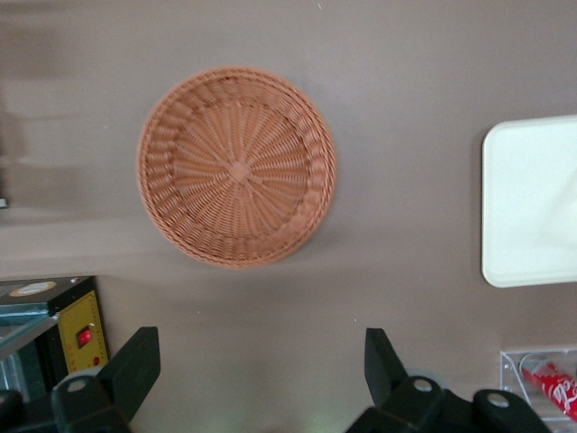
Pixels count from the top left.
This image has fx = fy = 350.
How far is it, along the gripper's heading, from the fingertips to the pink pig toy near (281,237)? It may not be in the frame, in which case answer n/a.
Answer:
n/a
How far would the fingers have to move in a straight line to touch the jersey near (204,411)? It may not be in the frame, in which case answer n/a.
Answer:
n/a
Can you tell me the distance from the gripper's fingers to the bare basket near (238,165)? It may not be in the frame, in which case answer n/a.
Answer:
42.0cm.
